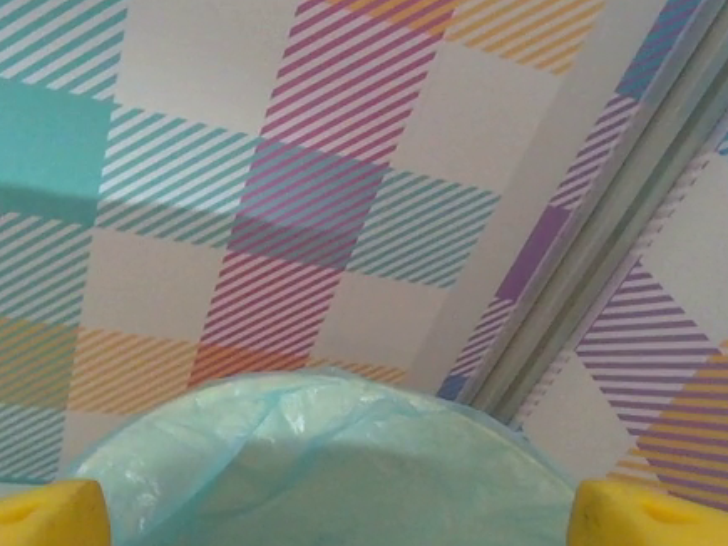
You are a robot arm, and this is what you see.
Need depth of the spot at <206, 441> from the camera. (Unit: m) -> 0.266 metres
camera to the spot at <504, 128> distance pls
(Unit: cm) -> 43.5 centimetres
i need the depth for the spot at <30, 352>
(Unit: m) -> 0.467 metres
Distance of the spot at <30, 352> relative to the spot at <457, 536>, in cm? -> 32.7 centimetres
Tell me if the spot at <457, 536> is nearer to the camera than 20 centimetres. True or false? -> false
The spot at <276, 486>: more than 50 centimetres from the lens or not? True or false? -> false
